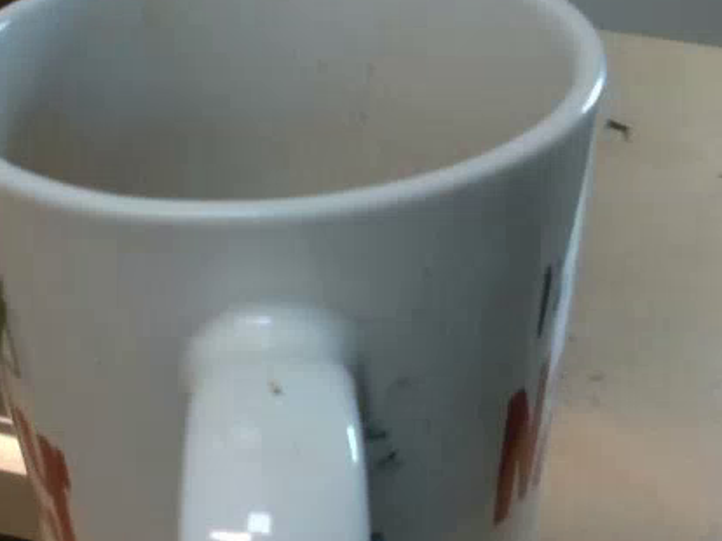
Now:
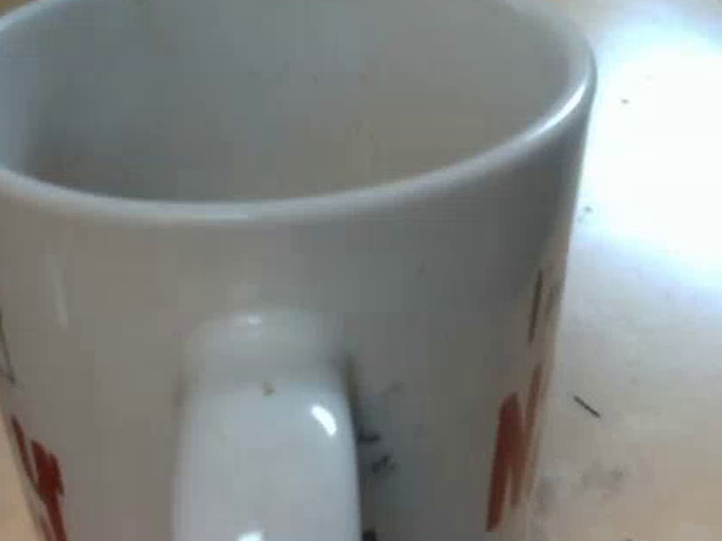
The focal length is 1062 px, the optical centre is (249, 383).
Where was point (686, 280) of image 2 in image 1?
out of view
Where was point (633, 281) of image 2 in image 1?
out of view
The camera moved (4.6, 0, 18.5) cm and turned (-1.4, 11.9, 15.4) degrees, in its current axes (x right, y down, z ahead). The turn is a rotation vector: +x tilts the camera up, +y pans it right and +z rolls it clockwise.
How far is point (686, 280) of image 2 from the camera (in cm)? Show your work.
Match in image 1: out of view, so can't triangulate
Estimated depth ≈ 26.1 cm
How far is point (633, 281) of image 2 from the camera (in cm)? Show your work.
Match in image 1: out of view, so can't triangulate
Estimated depth ≈ 26.1 cm
